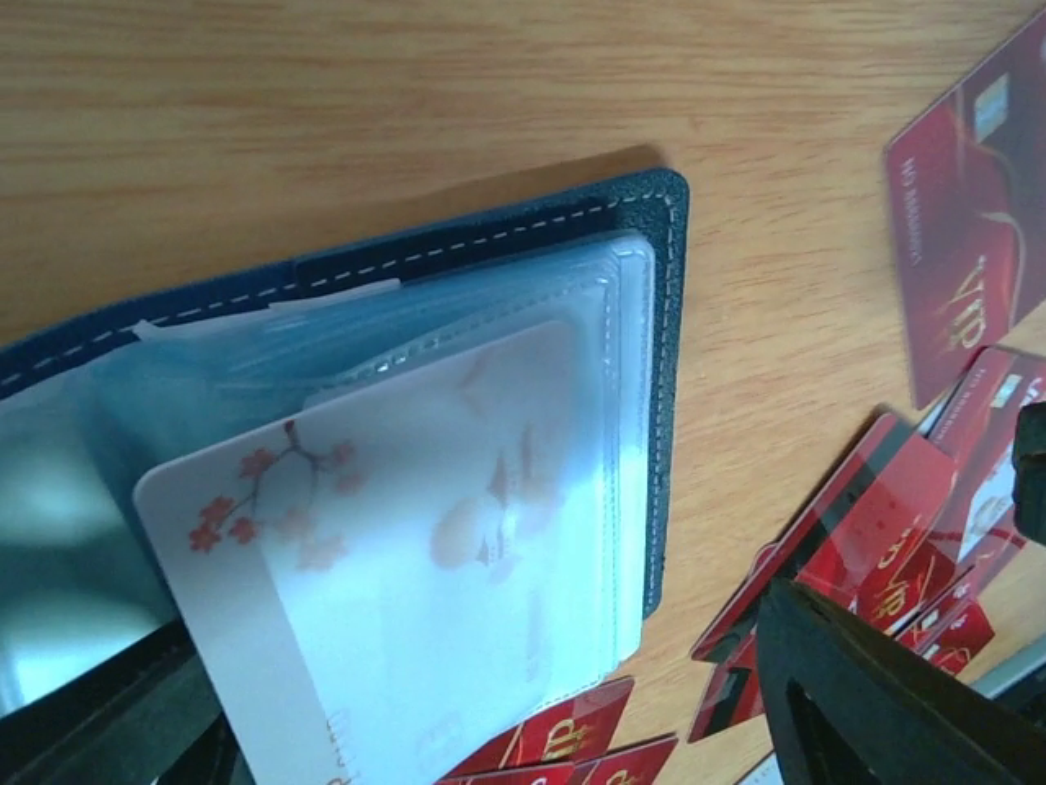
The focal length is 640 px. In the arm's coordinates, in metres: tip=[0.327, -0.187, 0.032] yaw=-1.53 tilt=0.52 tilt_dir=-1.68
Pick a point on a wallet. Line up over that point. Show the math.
Wallet: pixel (492, 350)
Going straight down, the gripper lands at: (501, 584)
Gap right in the picture ~ 0.001 m
Gap up in the picture ~ 0.040 m
Picture right, in the arm's axes = (cos(yaw), sin(yaw)) = (cos(-1.53), sin(-1.53)) = (0.041, -0.999)
Picture up, in the arm's axes = (-sin(yaw), cos(yaw)) = (0.999, 0.041)
Move = gap right * picture right + gap up * picture up = 0.001 * (0.041, -0.999) + 0.040 * (0.999, 0.041) = (0.040, 0.001) m
Target = tip + move = (0.327, -0.187) + (0.040, 0.001) = (0.367, -0.186) m
Distance to move = sqrt(0.040**2 + 0.001**2) = 0.040 m
Lined up before the move (within 0.02 m)? 0.040 >= 0.02, so no
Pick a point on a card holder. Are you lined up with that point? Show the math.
Card holder: pixel (644, 205)
Going straight down, the gripper lands at: (501, 584)
Gap right in the picture ~ 0.031 m
Gap up in the picture ~ 0.053 m
Picture right, in the arm's axes = (cos(yaw), sin(yaw)) = (cos(-1.53), sin(-1.53)) = (0.041, -0.999)
Picture up, in the arm's axes = (-sin(yaw), cos(yaw)) = (0.999, 0.041)
Move = gap right * picture right + gap up * picture up = 0.031 * (0.041, -0.999) + 0.053 * (0.999, 0.041) = (0.054, -0.029) m
Target = tip + move = (0.327, -0.187) + (0.054, -0.029) = (0.381, -0.216) m
Distance to move = sqrt(0.054**2 + (-0.029)**2) = 0.061 m
Lined up (within 0.02 m)? 0.061 >= 0.02, so no
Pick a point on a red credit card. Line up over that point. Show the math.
Red credit card: pixel (576, 728)
Going straight down, the gripper lands at: (501, 584)
Gap right in the picture ~ 0.029 m
Gap up in the picture ~ -0.082 m
Picture right, in the arm's axes = (cos(yaw), sin(yaw)) = (cos(-1.53), sin(-1.53)) = (0.041, -0.999)
Picture up, in the arm's axes = (-sin(yaw), cos(yaw)) = (0.999, 0.041)
Move = gap right * picture right + gap up * picture up = 0.029 * (0.041, -0.999) + (-0.082) * (0.999, 0.041) = (-0.081, -0.032) m
Target = tip + move = (0.327, -0.187) + (-0.081, -0.032) = (0.246, -0.219) m
Distance to move = sqrt((-0.081)**2 + (-0.032)**2) = 0.087 m
Lined up before the move (within 0.02 m)? 0.087 >= 0.02, so no
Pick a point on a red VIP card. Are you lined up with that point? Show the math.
Red VIP card: pixel (968, 164)
Going straight down, the gripper lands at: (501, 584)
Gap right in the picture ~ 0.114 m
Gap up in the picture ~ 0.051 m
Picture right, in the arm's axes = (cos(yaw), sin(yaw)) = (cos(-1.53), sin(-1.53)) = (0.041, -0.999)
Picture up, in the arm's axes = (-sin(yaw), cos(yaw)) = (0.999, 0.041)
Move = gap right * picture right + gap up * picture up = 0.114 * (0.041, -0.999) + 0.051 * (0.999, 0.041) = (0.056, -0.112) m
Target = tip + move = (0.327, -0.187) + (0.056, -0.112) = (0.383, -0.299) m
Distance to move = sqrt(0.056**2 + (-0.112)**2) = 0.125 m
Lined up (within 0.02 m)? 0.125 >= 0.02, so no
